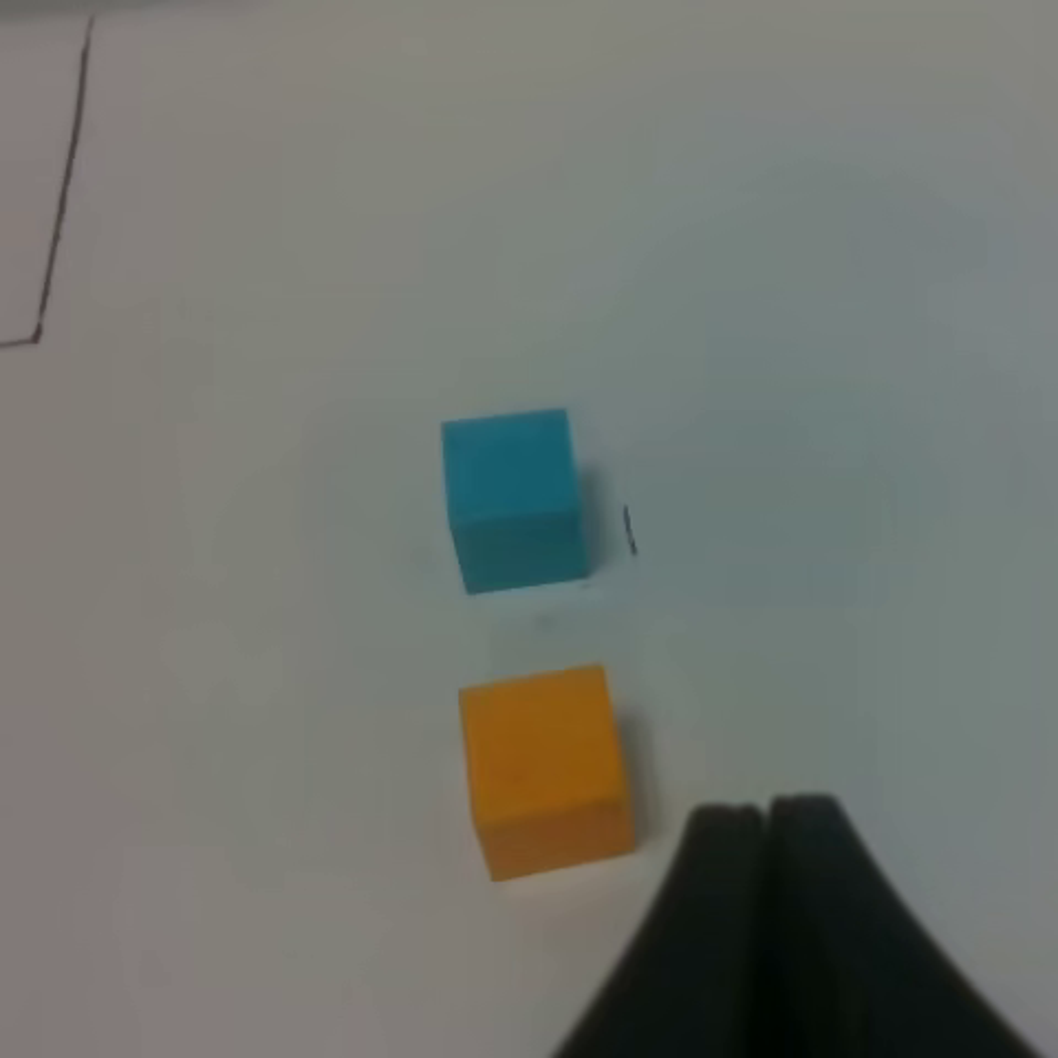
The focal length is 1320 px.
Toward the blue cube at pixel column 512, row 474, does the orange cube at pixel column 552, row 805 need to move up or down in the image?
up
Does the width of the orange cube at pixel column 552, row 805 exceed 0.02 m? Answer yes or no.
yes
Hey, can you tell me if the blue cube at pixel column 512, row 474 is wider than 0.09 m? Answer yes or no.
no
